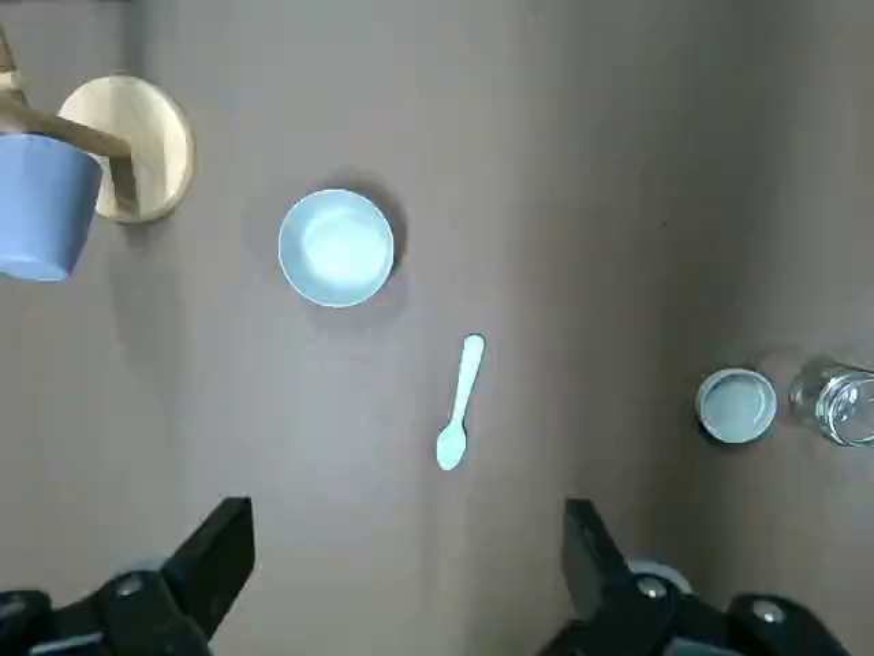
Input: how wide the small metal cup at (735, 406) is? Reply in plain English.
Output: Maybe 3.6 in.
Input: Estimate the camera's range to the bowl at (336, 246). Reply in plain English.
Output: 22.8 in.
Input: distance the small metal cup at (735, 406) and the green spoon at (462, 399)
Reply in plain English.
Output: ~12.2 in
